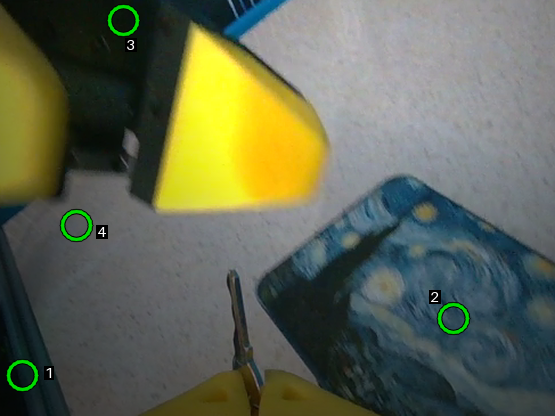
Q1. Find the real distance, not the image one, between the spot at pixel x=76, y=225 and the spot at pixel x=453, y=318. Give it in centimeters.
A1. around 46.2 cm

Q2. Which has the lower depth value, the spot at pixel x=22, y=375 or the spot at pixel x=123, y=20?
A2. the spot at pixel x=123, y=20

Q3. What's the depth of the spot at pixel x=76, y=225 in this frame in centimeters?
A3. around 54.0 cm

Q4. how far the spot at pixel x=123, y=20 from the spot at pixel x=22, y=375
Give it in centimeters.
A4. around 40.1 cm

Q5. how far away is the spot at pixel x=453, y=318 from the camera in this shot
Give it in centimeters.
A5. around 22.7 cm

